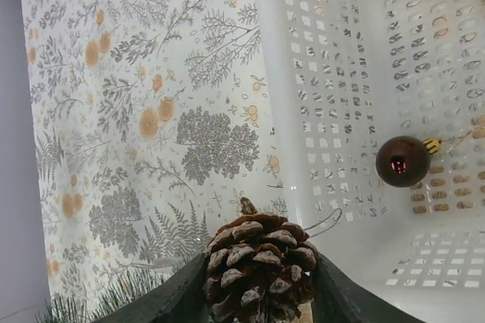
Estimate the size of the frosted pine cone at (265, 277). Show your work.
True size: about 4.2 cm
Edges: (207, 249), (310, 299)
Size in pixels = sqrt((310 - 207)^2 + (299 - 249)^2) = 114 px
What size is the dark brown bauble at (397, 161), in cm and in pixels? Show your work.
True size: about 3.6 cm
Edges: (376, 161), (429, 161)
Size in pixels = 429 - 376 = 53 px
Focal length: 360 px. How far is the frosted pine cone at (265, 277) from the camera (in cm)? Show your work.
Distance from the camera = focal length * true size / size in pixels = 360 * 4.2 / 114 = 13.3 cm
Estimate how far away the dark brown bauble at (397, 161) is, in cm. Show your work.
Distance from the camera = focal length * true size / size in pixels = 360 * 3.6 / 53 = 24.5 cm
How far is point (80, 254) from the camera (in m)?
0.636
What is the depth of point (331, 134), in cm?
24.6
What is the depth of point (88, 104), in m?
0.572
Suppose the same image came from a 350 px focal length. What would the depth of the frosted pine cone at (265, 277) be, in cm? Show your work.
Distance from the camera = focal length * true size / size in pixels = 350 * 4.2 / 114 = 12.9 cm
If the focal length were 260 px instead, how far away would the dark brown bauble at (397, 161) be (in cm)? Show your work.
Distance from the camera = focal length * true size / size in pixels = 260 * 3.6 / 53 = 17.7 cm
